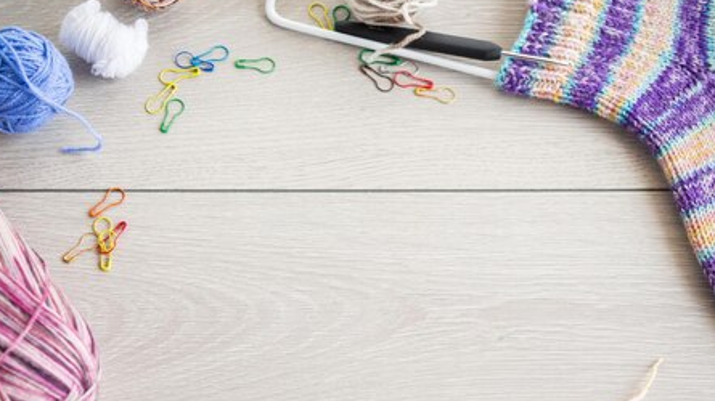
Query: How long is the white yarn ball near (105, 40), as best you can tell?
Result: My estimate is 4.5cm.
